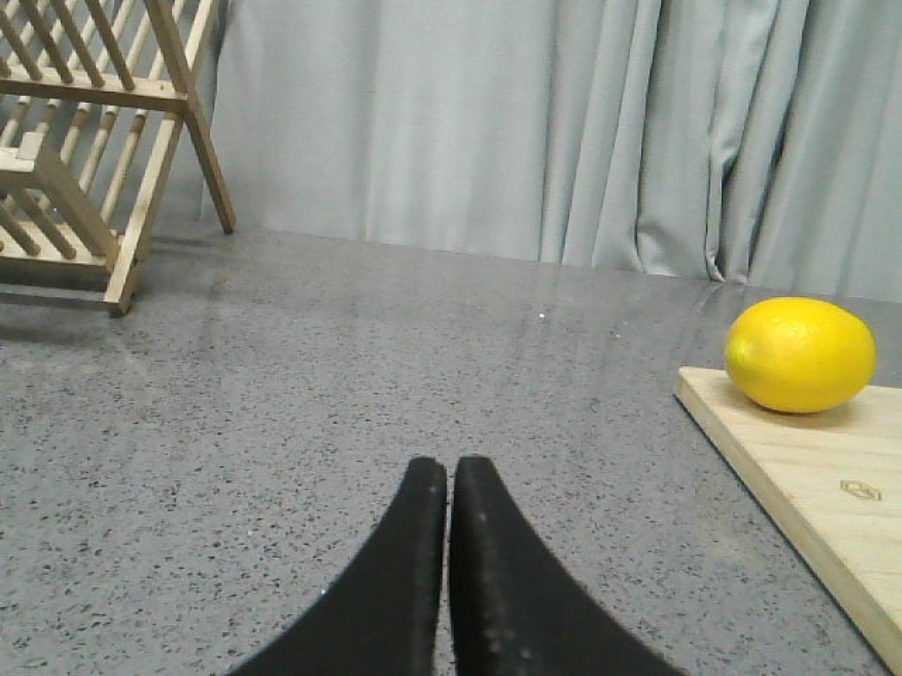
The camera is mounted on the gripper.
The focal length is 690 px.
I need to move sideways to line up with the lemon, and the move is 19 cm right.
The lemon lies ahead of the gripper tips, along the gripper axis, by 24 cm.
